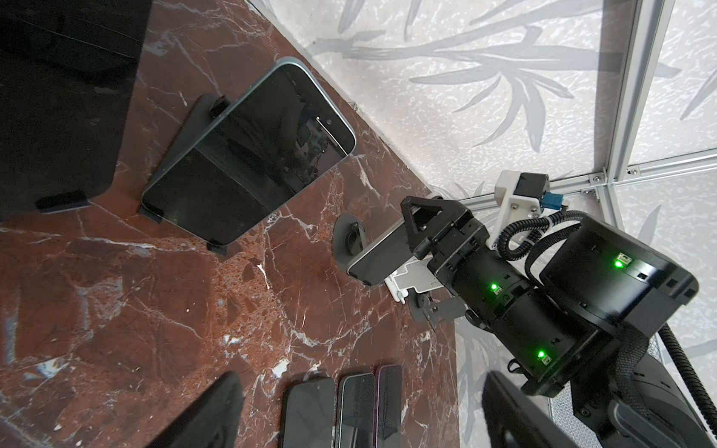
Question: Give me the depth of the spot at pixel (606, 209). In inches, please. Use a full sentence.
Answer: The estimated depth of the spot at pixel (606, 209) from the camera is 25.5 in.

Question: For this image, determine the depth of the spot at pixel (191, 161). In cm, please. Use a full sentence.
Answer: Looking through the camera, the spot at pixel (191, 161) is about 18.7 cm away.

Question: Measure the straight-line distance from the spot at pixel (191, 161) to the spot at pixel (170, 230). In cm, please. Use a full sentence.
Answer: The distance from the spot at pixel (191, 161) to the spot at pixel (170, 230) is 7.7 cm.

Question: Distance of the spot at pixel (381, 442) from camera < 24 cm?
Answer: no

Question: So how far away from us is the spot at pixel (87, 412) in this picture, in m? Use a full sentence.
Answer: In camera coordinates, the spot at pixel (87, 412) has a depth of 0.181 m.

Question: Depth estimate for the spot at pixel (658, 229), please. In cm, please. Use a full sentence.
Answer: Along the camera's viewing axis, the spot at pixel (658, 229) is 60.6 cm out.

